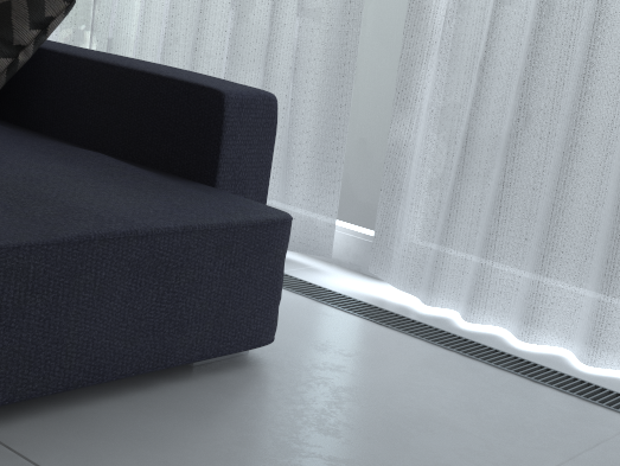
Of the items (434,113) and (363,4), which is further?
(363,4)

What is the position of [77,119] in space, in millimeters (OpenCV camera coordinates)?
(-543, -268, 2489)

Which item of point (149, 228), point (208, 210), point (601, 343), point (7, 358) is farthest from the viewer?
point (601, 343)

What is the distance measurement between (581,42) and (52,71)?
125cm

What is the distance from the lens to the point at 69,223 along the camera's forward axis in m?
1.70

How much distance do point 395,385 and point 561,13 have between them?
0.92 meters

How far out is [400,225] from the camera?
264 cm

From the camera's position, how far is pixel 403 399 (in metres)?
1.98

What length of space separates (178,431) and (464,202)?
1068 mm

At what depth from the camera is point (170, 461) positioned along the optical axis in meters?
1.59

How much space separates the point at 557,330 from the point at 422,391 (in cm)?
51

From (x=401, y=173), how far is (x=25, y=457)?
4.42ft

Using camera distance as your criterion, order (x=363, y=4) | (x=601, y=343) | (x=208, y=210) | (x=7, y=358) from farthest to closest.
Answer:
(x=363, y=4) > (x=601, y=343) > (x=208, y=210) > (x=7, y=358)

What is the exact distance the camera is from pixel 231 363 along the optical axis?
2.05 meters

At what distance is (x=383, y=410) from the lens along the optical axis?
1.91m

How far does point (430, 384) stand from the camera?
208 cm

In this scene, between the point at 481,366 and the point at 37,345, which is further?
the point at 481,366

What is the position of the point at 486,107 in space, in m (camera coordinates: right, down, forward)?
(0.42, -0.30, 2.46)

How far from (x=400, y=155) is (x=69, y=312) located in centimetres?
118

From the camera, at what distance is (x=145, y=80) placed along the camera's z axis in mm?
2329

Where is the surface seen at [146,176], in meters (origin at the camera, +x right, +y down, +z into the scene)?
(-0.32, -0.11, 2.10)

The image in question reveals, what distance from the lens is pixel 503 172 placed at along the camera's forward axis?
2.40 m

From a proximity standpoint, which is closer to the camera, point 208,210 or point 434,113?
point 208,210
